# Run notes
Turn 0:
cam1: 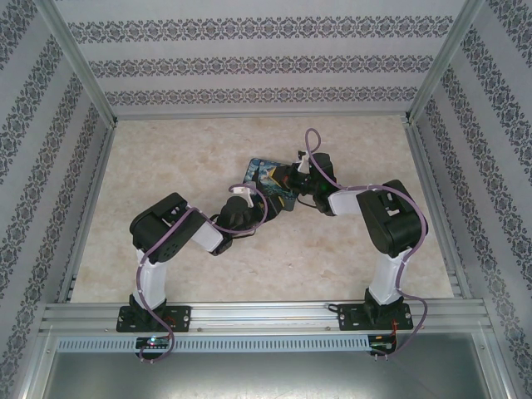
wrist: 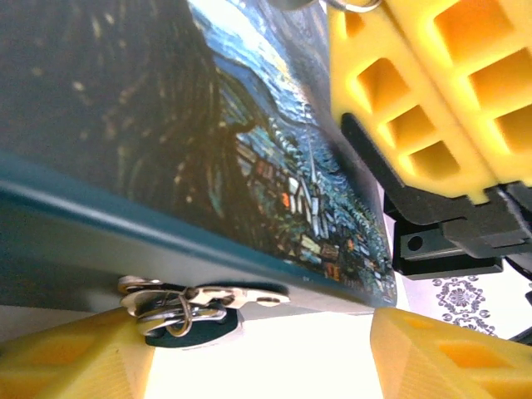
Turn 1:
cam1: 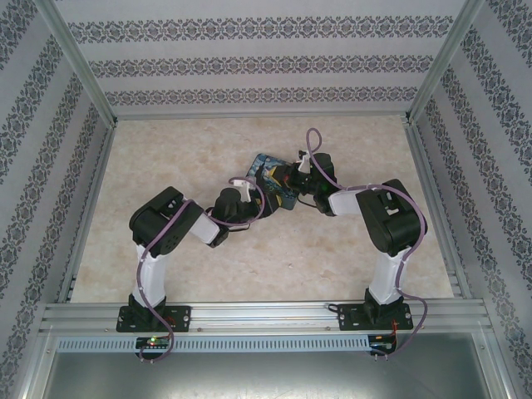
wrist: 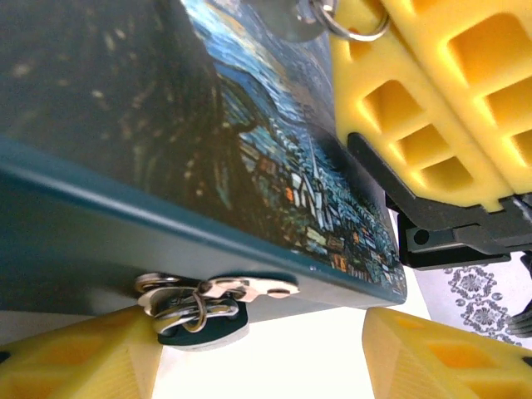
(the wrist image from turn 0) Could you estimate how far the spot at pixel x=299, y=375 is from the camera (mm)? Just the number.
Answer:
188
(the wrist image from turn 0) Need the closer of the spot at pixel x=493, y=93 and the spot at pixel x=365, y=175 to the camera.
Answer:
spot at pixel x=493, y=93
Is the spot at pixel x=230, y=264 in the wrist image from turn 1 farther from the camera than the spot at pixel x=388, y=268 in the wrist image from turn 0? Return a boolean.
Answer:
False
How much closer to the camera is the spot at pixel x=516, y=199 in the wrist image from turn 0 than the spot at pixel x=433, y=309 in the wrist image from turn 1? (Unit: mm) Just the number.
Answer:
507
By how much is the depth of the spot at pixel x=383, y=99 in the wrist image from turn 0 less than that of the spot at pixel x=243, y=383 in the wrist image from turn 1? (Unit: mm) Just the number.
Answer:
64
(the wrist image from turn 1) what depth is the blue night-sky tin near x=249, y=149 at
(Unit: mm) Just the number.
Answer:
58
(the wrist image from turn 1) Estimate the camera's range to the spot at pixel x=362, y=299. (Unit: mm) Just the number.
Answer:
90
